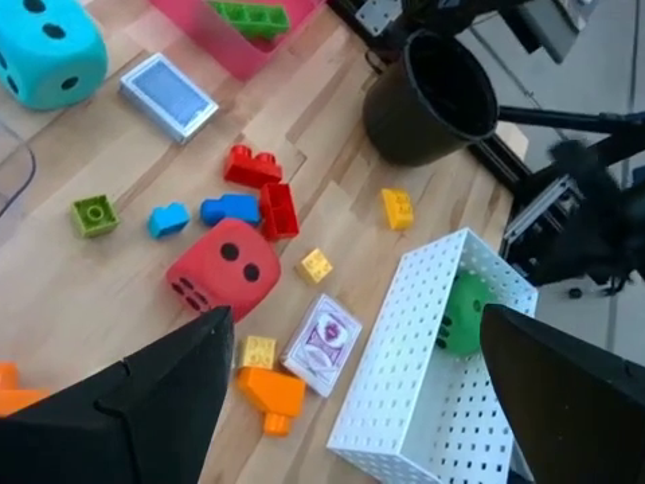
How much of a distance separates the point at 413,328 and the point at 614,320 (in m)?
2.693

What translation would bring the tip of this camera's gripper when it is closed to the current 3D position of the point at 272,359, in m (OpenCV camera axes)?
(-0.063, 0.103, 0.347)

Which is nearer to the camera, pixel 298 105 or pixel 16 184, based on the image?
pixel 16 184

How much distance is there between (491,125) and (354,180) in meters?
0.208

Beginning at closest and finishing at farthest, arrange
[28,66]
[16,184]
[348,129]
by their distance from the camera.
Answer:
[28,66] < [16,184] < [348,129]

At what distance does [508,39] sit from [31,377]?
3.324m

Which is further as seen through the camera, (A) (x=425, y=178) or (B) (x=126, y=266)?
(A) (x=425, y=178)

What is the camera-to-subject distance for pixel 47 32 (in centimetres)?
37.7

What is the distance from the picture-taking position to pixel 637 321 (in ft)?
8.877

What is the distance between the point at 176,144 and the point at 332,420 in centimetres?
36.0

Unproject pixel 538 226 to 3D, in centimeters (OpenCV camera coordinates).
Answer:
(42.5, -3.0, 85.5)

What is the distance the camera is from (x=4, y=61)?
38.2 cm

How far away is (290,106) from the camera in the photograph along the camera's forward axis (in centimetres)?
60.8

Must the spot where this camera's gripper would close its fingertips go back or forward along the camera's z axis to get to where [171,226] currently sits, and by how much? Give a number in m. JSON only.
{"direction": "forward", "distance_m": 0.324}

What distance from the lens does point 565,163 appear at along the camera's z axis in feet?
1.137

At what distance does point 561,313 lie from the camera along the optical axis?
2330 mm

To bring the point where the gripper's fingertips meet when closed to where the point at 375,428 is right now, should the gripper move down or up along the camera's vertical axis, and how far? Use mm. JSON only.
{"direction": "down", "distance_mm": 163}

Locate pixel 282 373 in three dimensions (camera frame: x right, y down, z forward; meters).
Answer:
(-0.043, 0.143, 0.474)

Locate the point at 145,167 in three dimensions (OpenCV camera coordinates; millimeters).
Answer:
(-190, -80, 469)

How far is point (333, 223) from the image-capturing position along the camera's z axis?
1.909 ft

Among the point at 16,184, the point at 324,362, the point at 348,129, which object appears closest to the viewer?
the point at 16,184

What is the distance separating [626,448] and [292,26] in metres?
0.697

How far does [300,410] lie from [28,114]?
409 millimetres

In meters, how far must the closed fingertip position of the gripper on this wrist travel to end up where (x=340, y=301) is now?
0.441

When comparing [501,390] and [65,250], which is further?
[65,250]

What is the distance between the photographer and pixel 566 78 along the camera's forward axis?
10.473ft

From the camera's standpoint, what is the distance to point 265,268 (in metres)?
0.416
